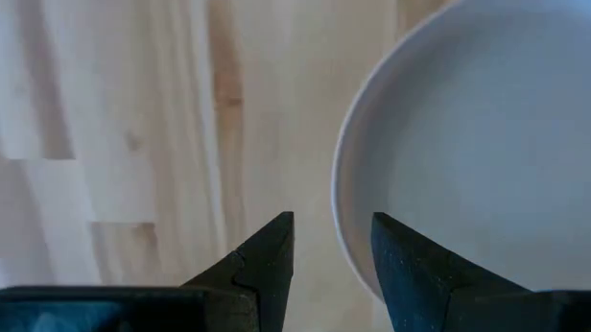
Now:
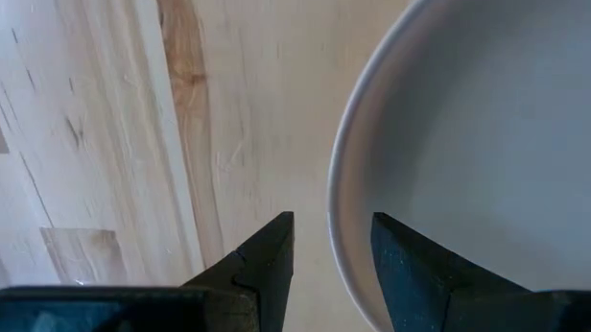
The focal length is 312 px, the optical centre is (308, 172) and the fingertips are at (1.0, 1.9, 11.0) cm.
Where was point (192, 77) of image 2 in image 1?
[230, 100]
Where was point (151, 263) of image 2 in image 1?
[183, 252]
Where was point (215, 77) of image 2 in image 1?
[247, 101]
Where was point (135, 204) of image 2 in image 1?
[175, 201]
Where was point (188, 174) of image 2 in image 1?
[221, 176]
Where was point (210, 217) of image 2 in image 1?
[237, 211]
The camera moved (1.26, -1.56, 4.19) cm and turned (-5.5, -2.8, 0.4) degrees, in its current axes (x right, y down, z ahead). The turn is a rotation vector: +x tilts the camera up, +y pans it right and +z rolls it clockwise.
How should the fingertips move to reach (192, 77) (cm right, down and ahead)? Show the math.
Match in image 1: (230, 100)
Lens distortion: small
Without the rotation = (230, 100) rotated by (5.5, 2.8, -0.4) degrees = (244, 69)
Shift in x = 244 - 192 = 52 px
Pixels from centre = 244 - 308 = -64 px
Depth = (focal length × move right - pixels from centre × move ahead) / shift = (312 × 1.26 - (-64) × 4.19) / 52 = (393.12 - (-268.16)) / 52 = 661.28 / 52 = 12.7 cm
Right of the camera = (x - centre x) × depth / focal length = (192 - 308) × 12.7 / 312 = -4.7 cm
Down from the camera = (y - centre y) × depth / focal length = (77 - 172) × 12.7 / 312 = -3.9 cm
From the fingertips = (right, down, depth) - fingertips = (-4.7, -3.9, 12.7) - (1.0, 1.9, 11.0) = (-5.7, -5.8, 1.7) cm
Between the fingers? no
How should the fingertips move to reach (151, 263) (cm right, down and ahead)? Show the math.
Match in image 1: (183, 252)
Lens distortion: small
Without the rotation = (183, 252) rotated by (5.5, 2.8, -0.4) degrees = (203, 220)
Shift in x = 203 - 151 = 52 px
Pixels from centre = 203 - 308 = -105 px
Depth = (focal length × move right - pixels from centre × move ahead) / shift = (312 × 1.26 - (-105) × 4.19) / 52 = (393.12 - (-439.95)) / 52 = 833.07 / 52 = 16.0 cm
Right of the camera = (x - centre x) × depth / focal length = (151 - 308) × 16.0 / 312 = -8.1 cm
Down from the camera = (y - centre y) × depth / focal length = (263 - 172) × 16.0 / 312 = 4.7 cm
From the fingertips = (right, down, depth) - fingertips = (-8.1, 4.7, 16.0) - (1.0, 1.9, 11.0) = (-9.1, 2.8, 5.0) cm
Between the fingers? no
